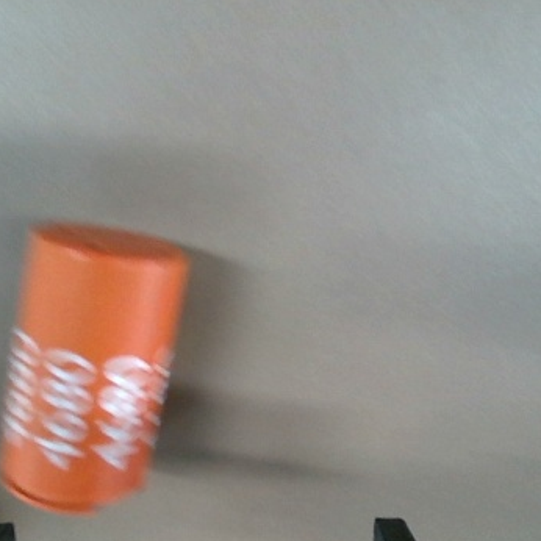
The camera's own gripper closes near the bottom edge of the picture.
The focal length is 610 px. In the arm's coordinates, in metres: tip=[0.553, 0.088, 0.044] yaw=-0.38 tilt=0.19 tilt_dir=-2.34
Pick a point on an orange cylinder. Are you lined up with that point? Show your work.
Orange cylinder: pixel (94, 369)
Where the gripper would land: (218, 440)
Error right in the image ≈ -0.030 m
Error up in the image ≈ 0.042 m
Image right, in the arm's axes = (cos(yaw), sin(yaw)) = (cos(-0.38), sin(-0.38)) = (0.929, -0.371)
Image up, in the arm's axes = (-sin(yaw), cos(yaw)) = (0.371, 0.929)
Move = error right · image right + error up · image up = -0.030 · (0.929, -0.371) + 0.042 · (0.371, 0.929) = (-0.012, 0.050) m
Target = tip + move = (0.553, 0.088) + (-0.012, 0.050) = (0.541, 0.138) m
Length of the move = √((-0.012)² + 0.050²) = 0.051 m
Lined up (within 0.02 m)? 0.051 ≥ 0.02, so no
